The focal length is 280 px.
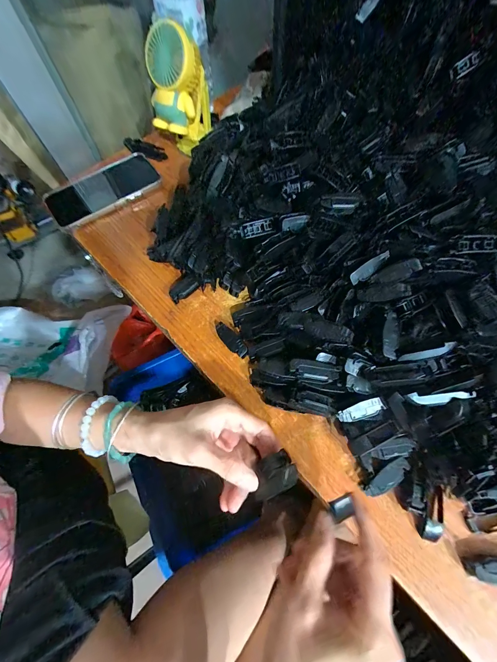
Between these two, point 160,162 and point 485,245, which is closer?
point 485,245

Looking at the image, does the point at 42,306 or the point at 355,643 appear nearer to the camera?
the point at 355,643

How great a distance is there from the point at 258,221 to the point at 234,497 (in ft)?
0.908

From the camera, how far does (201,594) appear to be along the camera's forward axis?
27.8cm

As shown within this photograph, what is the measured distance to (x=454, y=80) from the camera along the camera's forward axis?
36.6cm

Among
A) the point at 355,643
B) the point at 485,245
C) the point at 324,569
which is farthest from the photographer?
the point at 485,245

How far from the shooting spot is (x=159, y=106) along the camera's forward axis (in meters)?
0.367

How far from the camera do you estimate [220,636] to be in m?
0.262

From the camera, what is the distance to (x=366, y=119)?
14.84 inches

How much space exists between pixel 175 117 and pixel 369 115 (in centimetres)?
26.6

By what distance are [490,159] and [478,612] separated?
43.9 centimetres

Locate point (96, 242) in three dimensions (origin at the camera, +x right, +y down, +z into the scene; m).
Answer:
(-0.222, -0.129, 0.403)

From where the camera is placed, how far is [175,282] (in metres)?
0.358

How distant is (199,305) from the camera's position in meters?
0.353

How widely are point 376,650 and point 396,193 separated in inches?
14.42

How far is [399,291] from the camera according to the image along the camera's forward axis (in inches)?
10.90

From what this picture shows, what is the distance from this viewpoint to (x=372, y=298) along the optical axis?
11.20 inches

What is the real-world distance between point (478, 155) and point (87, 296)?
108.4 cm

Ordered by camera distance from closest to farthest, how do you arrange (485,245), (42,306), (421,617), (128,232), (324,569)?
(324,569) → (485,245) → (128,232) → (421,617) → (42,306)

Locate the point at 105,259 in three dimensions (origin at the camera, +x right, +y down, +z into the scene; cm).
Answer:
(-19.8, -9.9, 38.4)

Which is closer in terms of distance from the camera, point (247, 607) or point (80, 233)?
point (247, 607)

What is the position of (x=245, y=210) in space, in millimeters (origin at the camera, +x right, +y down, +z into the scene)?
(-4, -141, 325)

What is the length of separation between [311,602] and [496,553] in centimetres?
19.9
